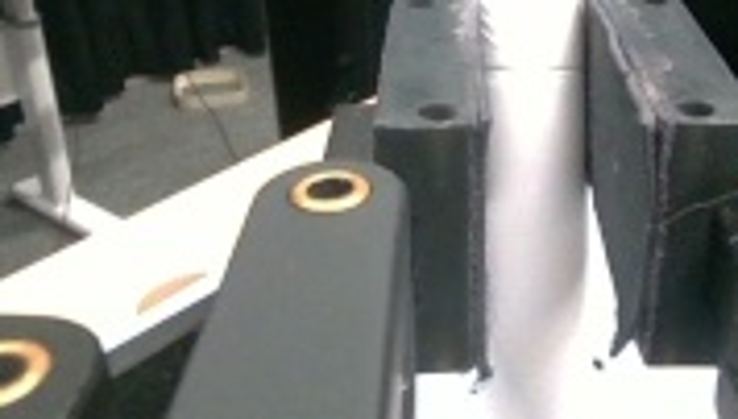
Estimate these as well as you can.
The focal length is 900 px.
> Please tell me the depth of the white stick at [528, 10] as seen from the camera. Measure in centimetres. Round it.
10 centimetres.
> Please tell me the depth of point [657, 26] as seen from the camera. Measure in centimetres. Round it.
10 centimetres.
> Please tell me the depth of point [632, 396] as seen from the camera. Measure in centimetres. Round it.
33 centimetres.
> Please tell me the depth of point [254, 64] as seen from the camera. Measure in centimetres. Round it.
244 centimetres.
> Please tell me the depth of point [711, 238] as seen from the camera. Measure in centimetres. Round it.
8 centimetres.
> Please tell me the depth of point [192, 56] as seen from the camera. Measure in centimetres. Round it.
230 centimetres.
